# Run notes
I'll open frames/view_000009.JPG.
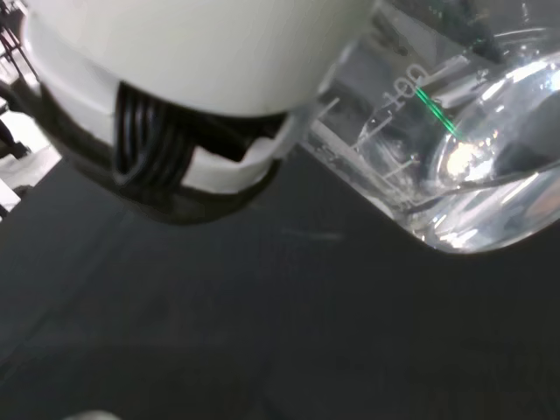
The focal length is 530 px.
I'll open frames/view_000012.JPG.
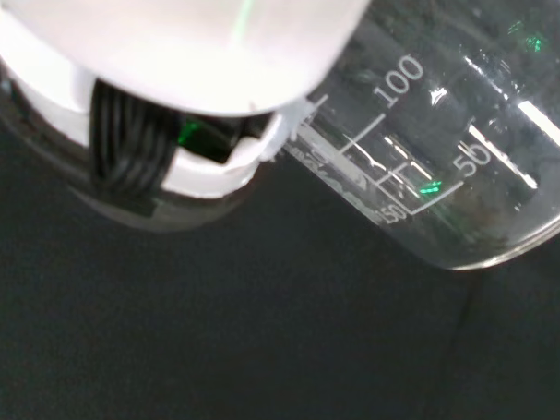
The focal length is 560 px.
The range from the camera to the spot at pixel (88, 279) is 22.7 cm.
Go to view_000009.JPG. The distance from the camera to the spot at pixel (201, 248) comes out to 42.8 cm.
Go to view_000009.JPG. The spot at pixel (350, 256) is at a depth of 34.5 cm.
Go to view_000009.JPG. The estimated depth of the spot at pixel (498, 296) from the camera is 27.4 cm.
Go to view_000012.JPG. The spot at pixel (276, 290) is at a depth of 25.8 cm.
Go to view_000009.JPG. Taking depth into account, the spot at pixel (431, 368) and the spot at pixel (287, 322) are 9.5 cm apart.
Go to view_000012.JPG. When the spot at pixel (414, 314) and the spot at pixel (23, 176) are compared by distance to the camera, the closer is the spot at pixel (23, 176).
